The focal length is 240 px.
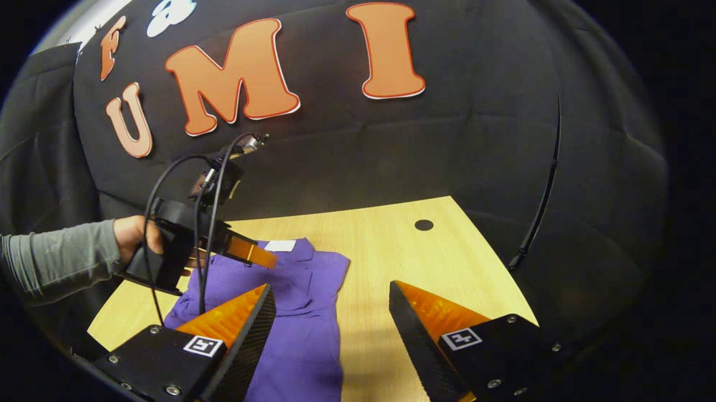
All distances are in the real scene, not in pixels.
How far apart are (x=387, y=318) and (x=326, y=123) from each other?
0.523 metres

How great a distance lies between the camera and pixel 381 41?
40.7 cm

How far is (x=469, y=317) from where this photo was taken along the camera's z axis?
0.316 feet

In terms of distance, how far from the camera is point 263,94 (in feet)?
1.561

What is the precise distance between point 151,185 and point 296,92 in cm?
70.1

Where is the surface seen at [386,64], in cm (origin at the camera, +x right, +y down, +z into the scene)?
(8.1, -35.7, 44.9)

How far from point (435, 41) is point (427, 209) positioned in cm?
56.1

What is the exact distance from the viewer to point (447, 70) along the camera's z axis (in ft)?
1.516

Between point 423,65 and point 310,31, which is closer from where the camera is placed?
point 310,31

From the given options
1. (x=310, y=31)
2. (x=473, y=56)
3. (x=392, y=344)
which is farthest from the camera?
(x=473, y=56)

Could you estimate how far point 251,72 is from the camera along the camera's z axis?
0.432 metres

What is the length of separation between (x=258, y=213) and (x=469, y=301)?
71.3cm

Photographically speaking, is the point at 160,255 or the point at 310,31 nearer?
the point at 160,255

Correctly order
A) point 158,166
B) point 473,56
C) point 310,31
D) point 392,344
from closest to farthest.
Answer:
point 392,344, point 310,31, point 473,56, point 158,166

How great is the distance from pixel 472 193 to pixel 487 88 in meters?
0.392

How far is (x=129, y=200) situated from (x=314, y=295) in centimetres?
95.7

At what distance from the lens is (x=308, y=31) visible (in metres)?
0.381

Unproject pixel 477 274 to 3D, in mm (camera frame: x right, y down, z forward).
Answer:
(274, 187, 447)

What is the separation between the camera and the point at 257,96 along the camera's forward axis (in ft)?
1.567

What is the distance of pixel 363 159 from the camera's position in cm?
64.0

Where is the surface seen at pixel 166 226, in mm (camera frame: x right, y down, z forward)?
(-224, 39, 203)

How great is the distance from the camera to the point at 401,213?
729 mm

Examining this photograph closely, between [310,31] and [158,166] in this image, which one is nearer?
[310,31]
